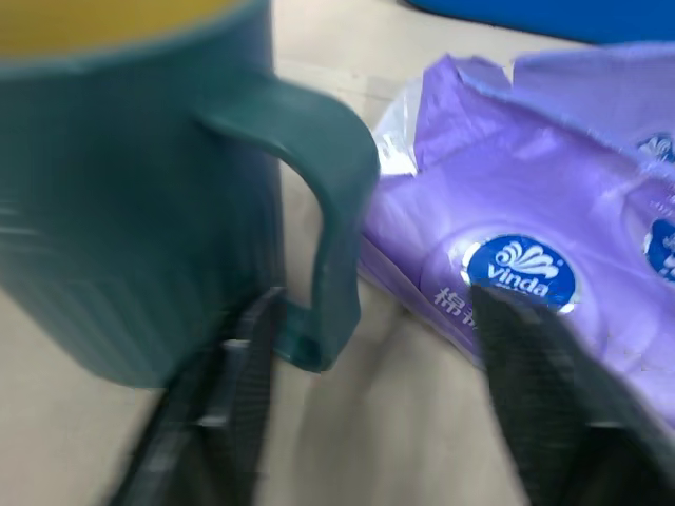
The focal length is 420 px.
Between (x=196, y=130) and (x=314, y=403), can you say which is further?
(x=314, y=403)

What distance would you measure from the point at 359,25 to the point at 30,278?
261mm

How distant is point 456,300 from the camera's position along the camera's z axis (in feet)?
0.391

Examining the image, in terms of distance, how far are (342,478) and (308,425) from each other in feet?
0.051

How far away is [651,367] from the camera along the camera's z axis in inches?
4.46

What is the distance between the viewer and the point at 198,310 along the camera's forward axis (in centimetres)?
9.7

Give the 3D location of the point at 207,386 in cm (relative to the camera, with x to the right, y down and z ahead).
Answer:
(-1.9, 2.1, 6.5)

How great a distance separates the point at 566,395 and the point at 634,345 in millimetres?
72

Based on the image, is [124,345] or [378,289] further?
[378,289]

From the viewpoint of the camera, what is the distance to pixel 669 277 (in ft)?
0.414

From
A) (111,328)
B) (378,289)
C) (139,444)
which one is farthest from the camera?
(378,289)

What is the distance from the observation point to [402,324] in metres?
0.134

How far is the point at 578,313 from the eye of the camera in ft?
0.388

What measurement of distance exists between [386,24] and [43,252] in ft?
0.888

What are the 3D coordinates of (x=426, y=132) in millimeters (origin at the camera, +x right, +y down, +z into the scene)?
(35, -44, 153)

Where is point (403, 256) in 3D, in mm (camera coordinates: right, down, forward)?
(22, 1, 128)

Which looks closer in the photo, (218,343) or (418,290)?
(218,343)

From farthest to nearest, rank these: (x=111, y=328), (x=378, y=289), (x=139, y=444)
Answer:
(x=378, y=289), (x=111, y=328), (x=139, y=444)

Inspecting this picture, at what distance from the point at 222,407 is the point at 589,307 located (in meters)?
0.108

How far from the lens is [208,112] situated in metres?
0.066

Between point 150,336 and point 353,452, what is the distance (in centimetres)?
6.0

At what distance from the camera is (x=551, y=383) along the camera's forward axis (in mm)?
68

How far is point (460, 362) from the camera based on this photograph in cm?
12.8
